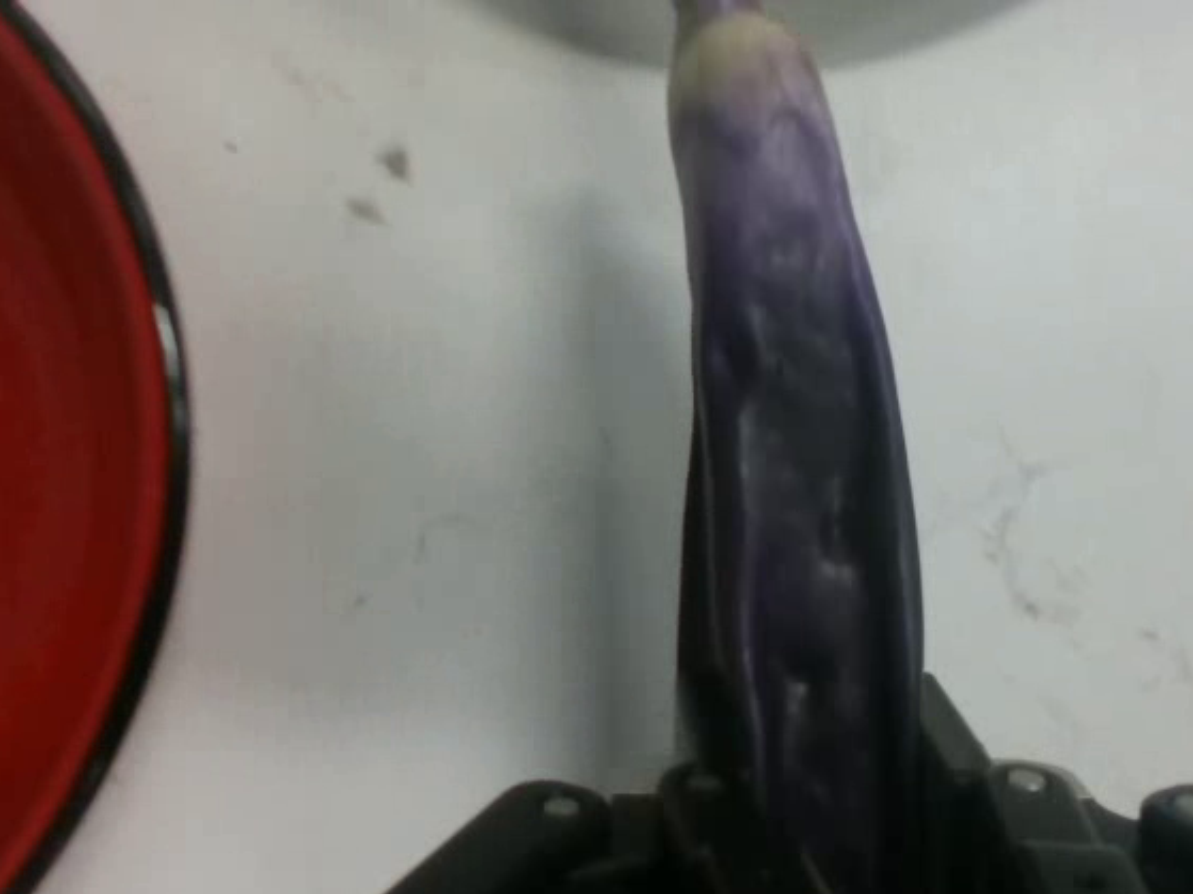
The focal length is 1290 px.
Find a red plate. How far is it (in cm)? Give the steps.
Location: (22, 491)
Edge pixels: (51, 45), (51, 863)
Apparent size = 863 - 45 = 818 px
Real size ≈ 14.8 cm
Distance = focal length * real size / apparent size = 1290 * 14.8 / 818 = 23.3 cm
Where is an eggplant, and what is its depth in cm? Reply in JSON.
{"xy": [799, 536], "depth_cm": 16.1}
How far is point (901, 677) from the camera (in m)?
0.158
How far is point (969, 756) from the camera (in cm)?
15.0
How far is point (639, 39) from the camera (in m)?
0.267
